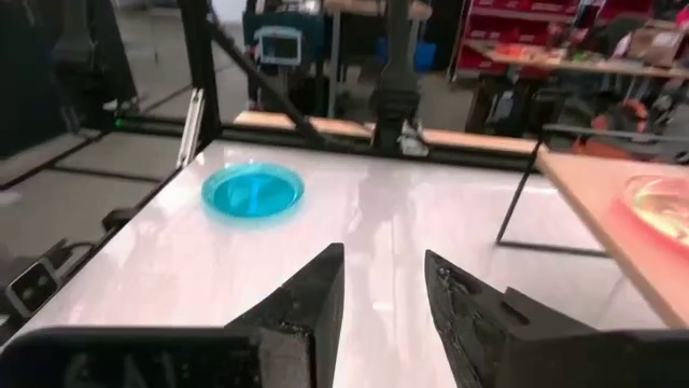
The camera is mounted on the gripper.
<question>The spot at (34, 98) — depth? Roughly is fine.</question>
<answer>2.3 m</answer>
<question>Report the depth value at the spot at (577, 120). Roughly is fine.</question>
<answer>2.8 m</answer>
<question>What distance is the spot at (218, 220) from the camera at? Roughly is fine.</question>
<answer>0.5 m</answer>
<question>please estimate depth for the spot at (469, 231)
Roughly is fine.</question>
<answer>0.5 m</answer>
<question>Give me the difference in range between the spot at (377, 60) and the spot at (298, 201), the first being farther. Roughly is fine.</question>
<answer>3.0 m</answer>
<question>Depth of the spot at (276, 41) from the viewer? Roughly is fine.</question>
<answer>2.4 m</answer>
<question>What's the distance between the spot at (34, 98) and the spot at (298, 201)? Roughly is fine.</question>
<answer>2.7 m</answer>
